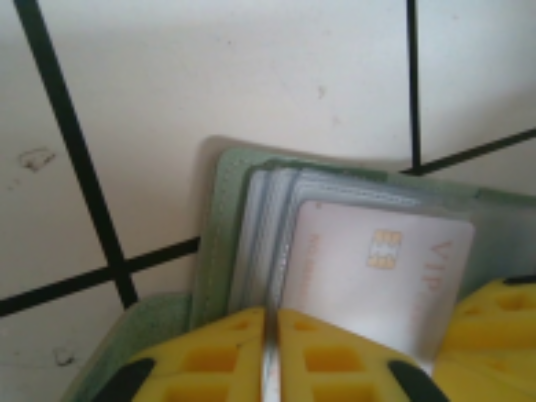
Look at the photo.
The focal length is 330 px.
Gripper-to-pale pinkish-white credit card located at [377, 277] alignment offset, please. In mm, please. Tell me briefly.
31 millimetres to the right and 10 millimetres up.

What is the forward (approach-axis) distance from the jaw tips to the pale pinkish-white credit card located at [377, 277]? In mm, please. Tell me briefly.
Something like 9 millimetres.

